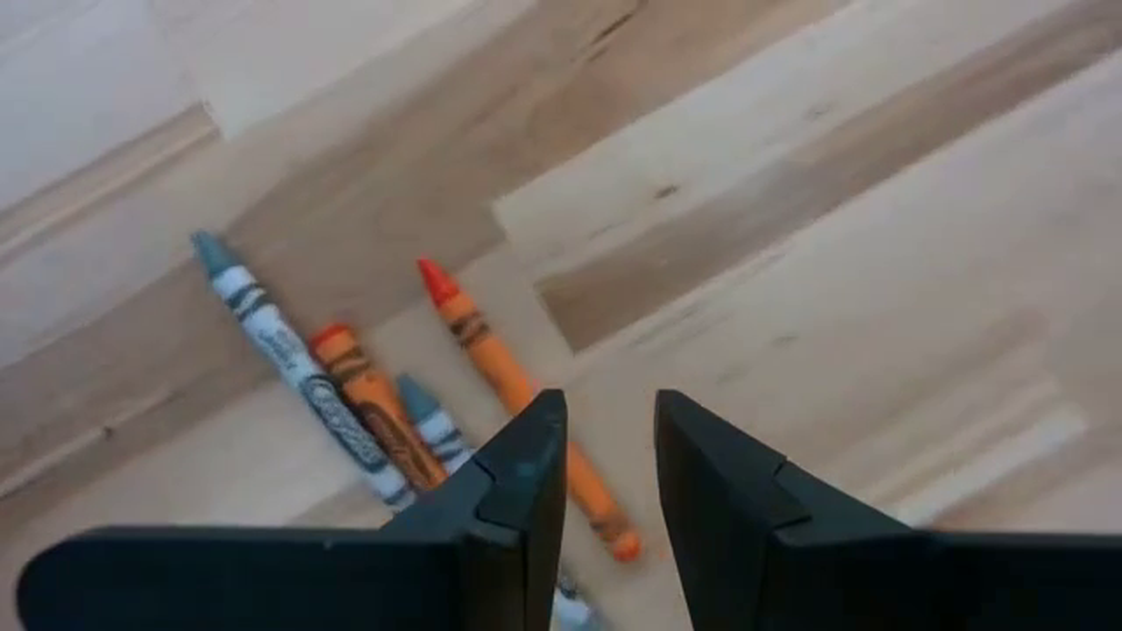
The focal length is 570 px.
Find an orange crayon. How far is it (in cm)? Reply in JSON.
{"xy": [369, 386], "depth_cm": 13.9}
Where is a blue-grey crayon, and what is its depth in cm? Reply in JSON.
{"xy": [267, 326], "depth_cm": 13.5}
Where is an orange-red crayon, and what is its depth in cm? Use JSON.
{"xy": [488, 353], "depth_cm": 14.3}
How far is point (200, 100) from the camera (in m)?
0.133
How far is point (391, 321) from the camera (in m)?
0.141
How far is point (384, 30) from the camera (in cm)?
13.4
